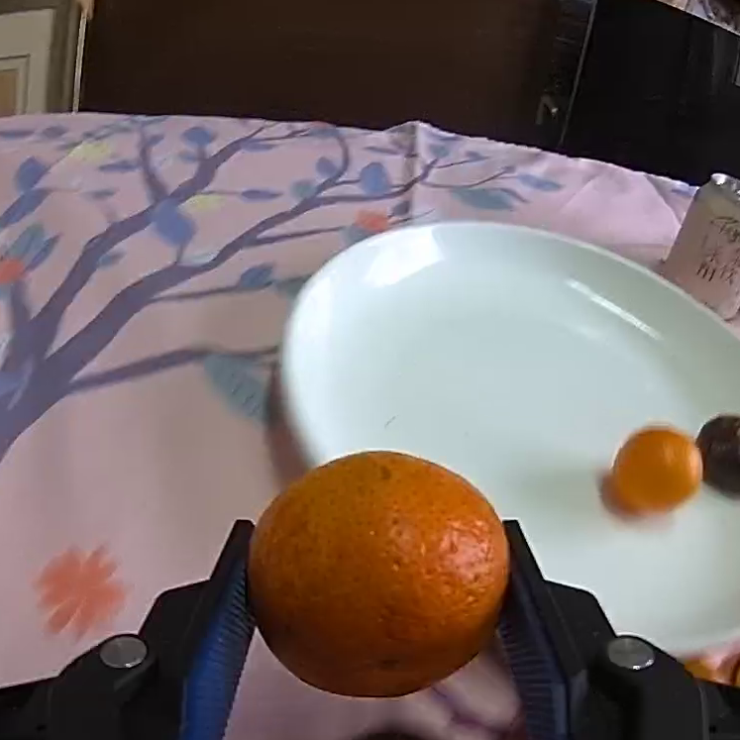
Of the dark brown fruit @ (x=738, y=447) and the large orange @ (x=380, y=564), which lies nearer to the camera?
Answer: The large orange
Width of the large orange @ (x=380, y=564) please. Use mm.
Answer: 42 mm
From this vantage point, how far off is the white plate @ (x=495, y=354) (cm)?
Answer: 29.7 cm
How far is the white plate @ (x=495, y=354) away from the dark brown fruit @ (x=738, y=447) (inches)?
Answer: 5.0 in
